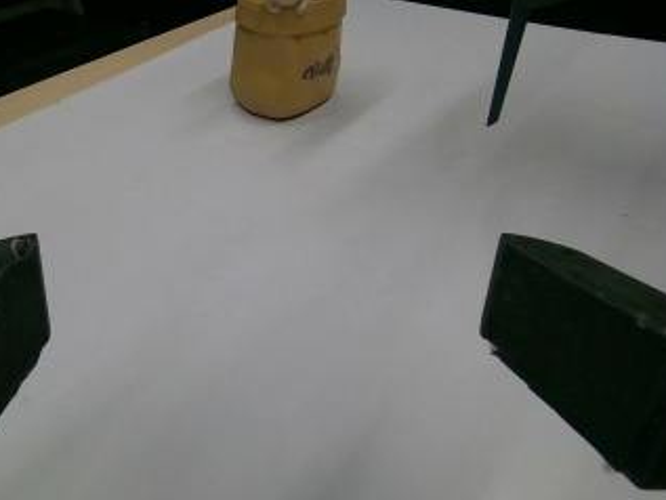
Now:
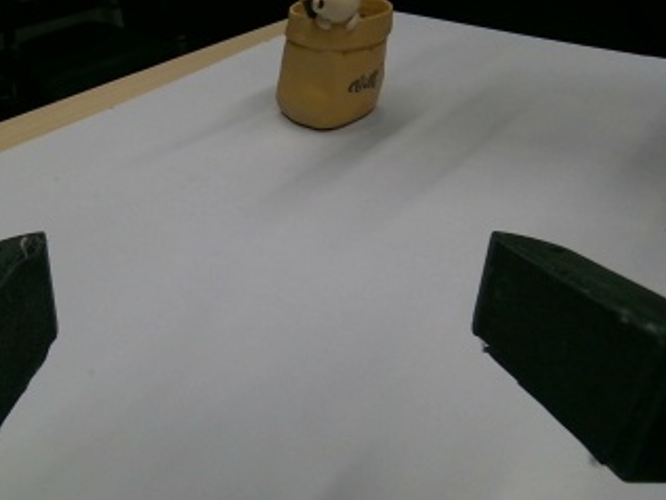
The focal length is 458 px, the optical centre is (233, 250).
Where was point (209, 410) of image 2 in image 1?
[154, 433]
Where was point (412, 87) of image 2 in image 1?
[372, 71]
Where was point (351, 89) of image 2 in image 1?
[306, 75]
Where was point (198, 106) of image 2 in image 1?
[150, 97]
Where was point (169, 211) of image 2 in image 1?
[116, 213]
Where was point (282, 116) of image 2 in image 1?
[237, 106]
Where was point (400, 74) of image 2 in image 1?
[359, 58]
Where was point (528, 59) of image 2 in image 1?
[487, 39]
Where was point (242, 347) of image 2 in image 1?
[192, 361]
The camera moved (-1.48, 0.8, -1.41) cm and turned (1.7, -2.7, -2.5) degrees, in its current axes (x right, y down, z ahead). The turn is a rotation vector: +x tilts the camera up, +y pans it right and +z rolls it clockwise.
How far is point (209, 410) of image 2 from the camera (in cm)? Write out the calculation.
Same point in image 1: (154, 433)
Lens distortion: small
Corrected for the turn = (154, 433) rotated by (-1.7, 2.7, 2.5) degrees = (167, 444)
Disparity in x = 167 - 209 = -42 px
Pixels from centre = 167 - 233 = -66 px
Depth = (focal length × move right - pixels from centre × move ahead) / disparity = (458 × (-1.48) - (-66) × (-1.41)) / (-42) = (-677.84 - 93.06) / (-42) = -770.9 / (-42) = 18.4 cm
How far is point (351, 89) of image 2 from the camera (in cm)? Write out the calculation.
Same point in image 1: (306, 75)
Lens distortion: small
Corrected for the turn = (306, 75) rotated by (-1.7, 2.7, 2.5) degrees = (335, 93)
Disparity in x = 335 - 351 = -16 px
Pixels from centre = 335 - 233 = 102 px
Depth = (focal length × move right - pixels from centre × move ahead) / disparity = (458 × (-1.48) - 102 × (-1.41)) / (-16) = (-677.84 - (-143.82)) / (-16) = -534.02 / (-16) = 33.4 cm
